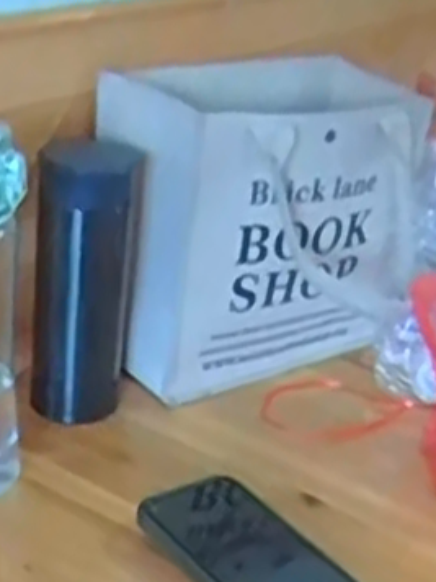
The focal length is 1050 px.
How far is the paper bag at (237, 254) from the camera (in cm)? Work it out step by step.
Opposite edges: (259, 59), (259, 379)
Actual span ≈ 24.8 cm
Span in pixels = 379 − 59 = 320 px
Depth = focal length × actual span / span in pixels = 1050 × 24.8 / 320 = 81.4 cm
